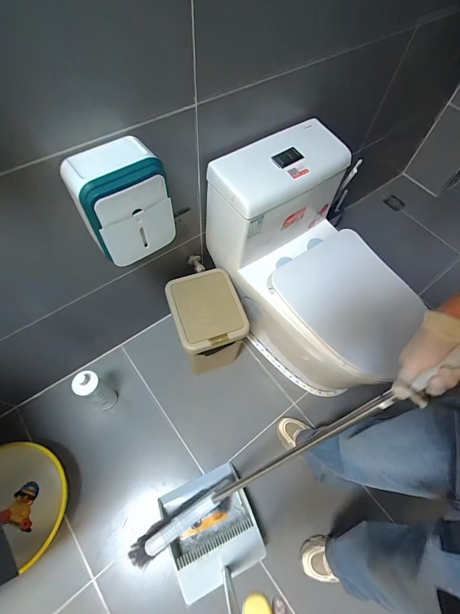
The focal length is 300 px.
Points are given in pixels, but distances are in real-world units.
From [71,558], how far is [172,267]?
3.104 feet

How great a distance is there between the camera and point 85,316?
1090 mm

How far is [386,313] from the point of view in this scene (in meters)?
0.953

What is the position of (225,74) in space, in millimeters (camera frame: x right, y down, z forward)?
(-14, -702, 916)

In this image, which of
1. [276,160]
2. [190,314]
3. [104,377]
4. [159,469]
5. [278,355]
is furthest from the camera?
[278,355]

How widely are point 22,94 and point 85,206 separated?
1.140 ft

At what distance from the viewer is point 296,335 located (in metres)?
0.901

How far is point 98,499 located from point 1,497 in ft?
0.961

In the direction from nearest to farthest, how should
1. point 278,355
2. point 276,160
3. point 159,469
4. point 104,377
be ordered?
point 276,160 → point 159,469 → point 104,377 → point 278,355

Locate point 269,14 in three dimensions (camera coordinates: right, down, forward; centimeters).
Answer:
(8.2, -60.2, 62.5)

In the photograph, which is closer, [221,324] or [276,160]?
[276,160]

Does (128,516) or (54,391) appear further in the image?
(54,391)

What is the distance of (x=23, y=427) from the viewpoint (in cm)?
103.6

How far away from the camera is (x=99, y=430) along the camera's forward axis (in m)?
1.027

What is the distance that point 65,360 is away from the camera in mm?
1126

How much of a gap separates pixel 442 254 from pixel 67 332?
217.4 centimetres

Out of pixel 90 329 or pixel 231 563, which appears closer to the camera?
pixel 231 563

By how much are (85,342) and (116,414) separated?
0.295m

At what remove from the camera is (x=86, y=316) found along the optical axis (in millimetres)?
1091

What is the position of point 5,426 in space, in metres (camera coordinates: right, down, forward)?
(-0.789, 0.420, 1.067)

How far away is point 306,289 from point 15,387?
1.039 meters

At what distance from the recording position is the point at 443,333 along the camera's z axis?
390 millimetres

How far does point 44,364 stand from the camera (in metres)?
1.088
